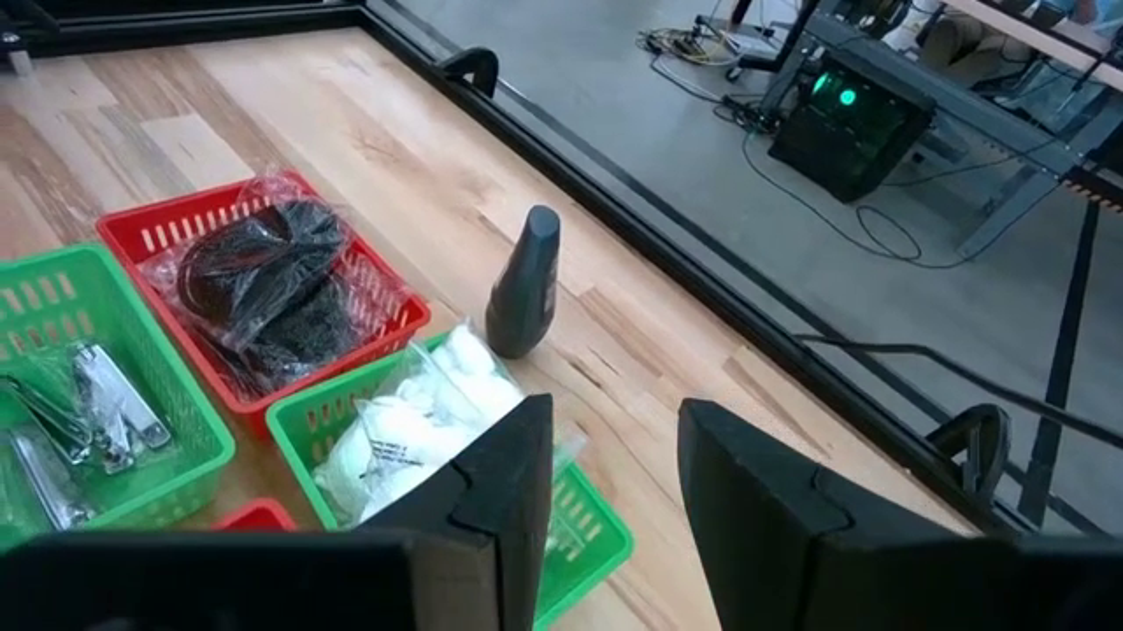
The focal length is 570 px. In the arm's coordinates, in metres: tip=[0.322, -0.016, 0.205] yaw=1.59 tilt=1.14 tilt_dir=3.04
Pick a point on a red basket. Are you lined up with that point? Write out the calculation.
Red basket: at (143, 230)
Spot straight below the gripper: below the picture
Offset right in the picture ≈ -0.213 m
Offset up in the picture ≈ 0.196 m
Picture right, in the arm's axes = (cos(yaw), sin(yaw)) = (cos(1.59), sin(1.59)) = (-0.019, 1.000)
Picture up, in the arm's axes = (-sin(yaw), cos(yaw)) = (-1.000, -0.019)
Move = offset right × picture right + offset up × picture up = -0.213 × (-0.019, 1.000) + 0.196 × (-1.000, -0.019) = (-0.192, -0.217) m
New position = tip + move = (0.322, -0.016) + (-0.192, -0.217) = (0.130, -0.233) m
Length of the move = √((-0.192)² + (-0.217)²) = 0.290 m
Lined up (within 0.02 m)? 0.290 ≥ 0.02, so no
